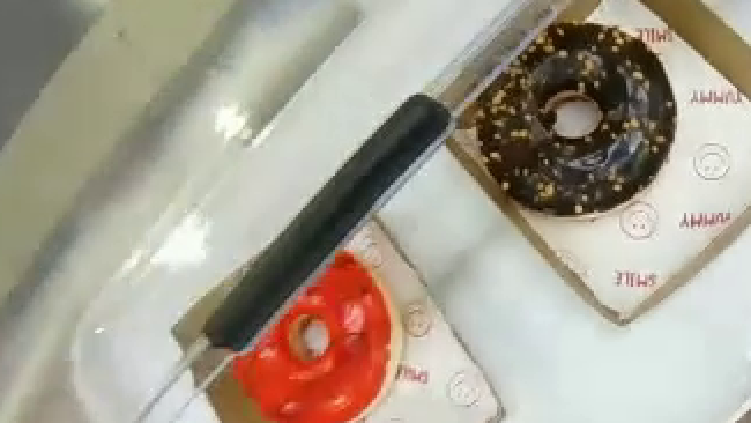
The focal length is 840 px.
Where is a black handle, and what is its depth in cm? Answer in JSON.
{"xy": [419, 125], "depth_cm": 21.4}
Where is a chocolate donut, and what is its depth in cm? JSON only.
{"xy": [558, 174], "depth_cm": 37.5}
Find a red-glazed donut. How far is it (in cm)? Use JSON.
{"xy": [326, 359], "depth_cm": 40.4}
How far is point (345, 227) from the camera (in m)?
0.22
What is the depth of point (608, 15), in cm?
38.9
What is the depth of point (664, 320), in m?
0.39
